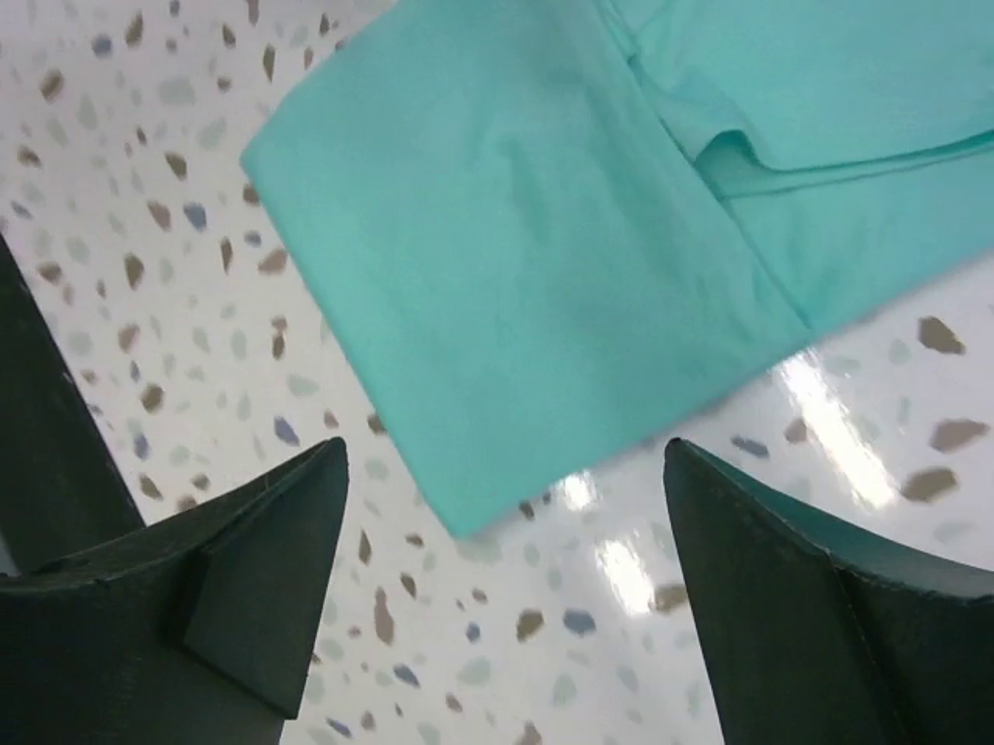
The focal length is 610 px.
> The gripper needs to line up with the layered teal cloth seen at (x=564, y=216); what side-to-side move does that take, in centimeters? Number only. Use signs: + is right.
+2.7
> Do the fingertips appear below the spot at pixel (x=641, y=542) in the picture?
no
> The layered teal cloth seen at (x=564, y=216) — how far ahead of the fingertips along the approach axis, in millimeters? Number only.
159
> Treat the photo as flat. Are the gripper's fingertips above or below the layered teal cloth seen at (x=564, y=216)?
below
